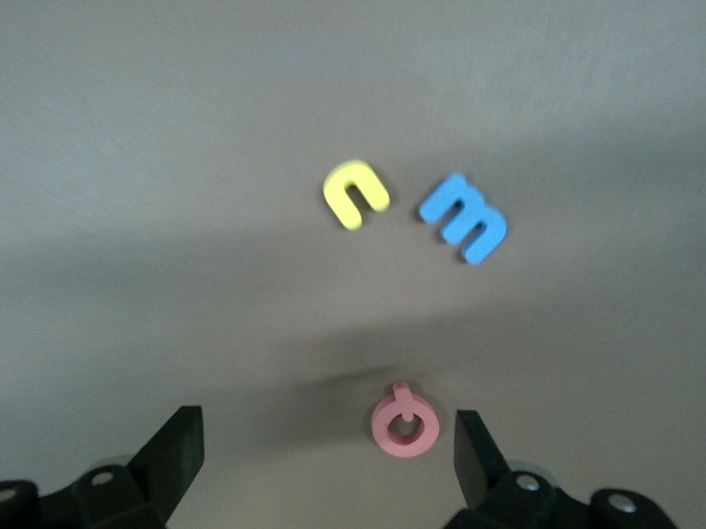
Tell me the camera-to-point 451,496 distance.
8.9in
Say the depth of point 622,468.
8.7in
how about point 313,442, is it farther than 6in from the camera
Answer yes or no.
yes
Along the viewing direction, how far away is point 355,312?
7.9in
